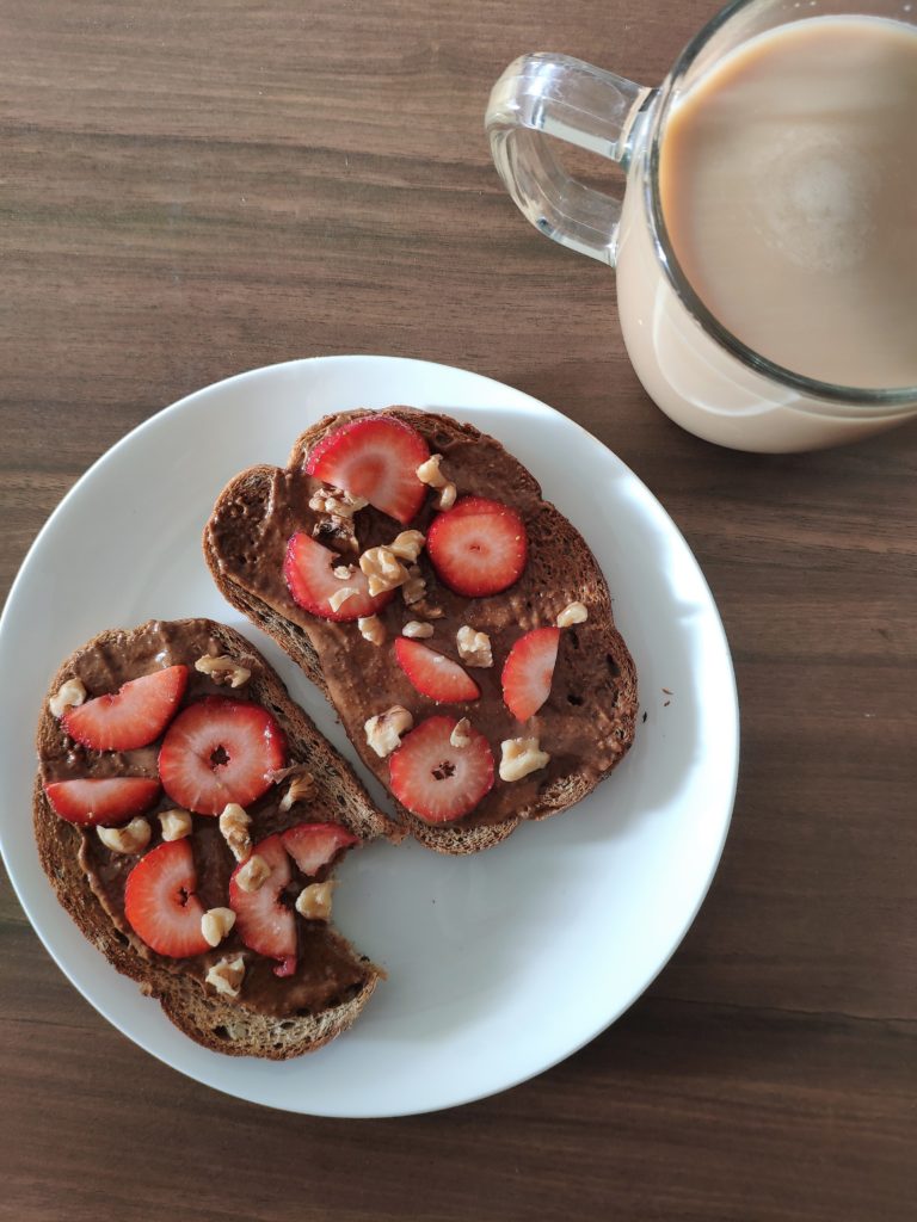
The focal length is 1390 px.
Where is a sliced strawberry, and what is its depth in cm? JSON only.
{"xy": [266, 908], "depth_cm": 37.5}
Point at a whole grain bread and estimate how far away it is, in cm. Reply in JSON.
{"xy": [545, 575], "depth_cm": 38.6}
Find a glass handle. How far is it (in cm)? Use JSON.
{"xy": [574, 122], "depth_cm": 32.6}
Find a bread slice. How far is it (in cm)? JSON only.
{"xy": [504, 619], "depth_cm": 38.2}
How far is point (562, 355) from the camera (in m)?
0.407
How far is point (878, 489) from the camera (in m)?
0.405
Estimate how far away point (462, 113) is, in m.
0.409
